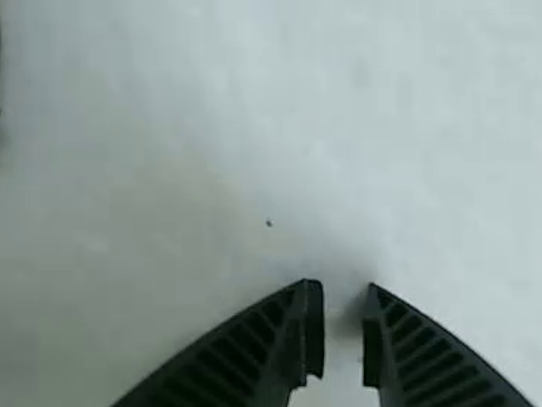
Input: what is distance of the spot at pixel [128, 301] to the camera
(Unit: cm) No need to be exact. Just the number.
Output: 13
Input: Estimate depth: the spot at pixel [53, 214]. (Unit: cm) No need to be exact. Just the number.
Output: 12
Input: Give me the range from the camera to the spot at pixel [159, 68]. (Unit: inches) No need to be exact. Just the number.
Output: 5
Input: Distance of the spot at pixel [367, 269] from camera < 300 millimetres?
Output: Yes
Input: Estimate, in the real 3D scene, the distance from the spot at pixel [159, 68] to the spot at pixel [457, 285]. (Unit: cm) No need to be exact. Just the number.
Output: 7
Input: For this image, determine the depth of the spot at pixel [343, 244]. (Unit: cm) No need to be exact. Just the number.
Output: 12
